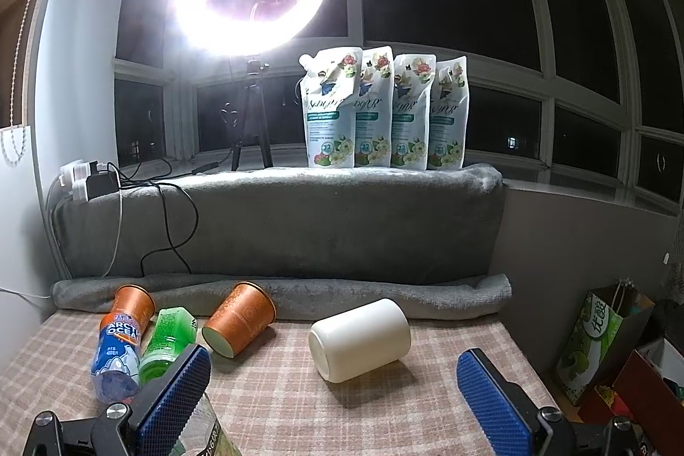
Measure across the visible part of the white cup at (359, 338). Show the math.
Real size ~ 6.7 cm
Edge pixels: (349, 310), (371, 369)
Size in pixels = sqrt((371 - 349)**2 + (369 - 310)**2) = 63 px
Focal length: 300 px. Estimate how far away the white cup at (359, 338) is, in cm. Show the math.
Distance from the camera = focal length * real size / size in pixels = 300 * 6.7 / 63 = 31.9 cm
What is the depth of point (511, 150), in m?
1.078
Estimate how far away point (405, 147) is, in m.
0.483
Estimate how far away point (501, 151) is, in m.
1.084
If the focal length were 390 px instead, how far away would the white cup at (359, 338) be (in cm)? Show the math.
Distance from the camera = focal length * real size / size in pixels = 390 * 6.7 / 63 = 41.5 cm
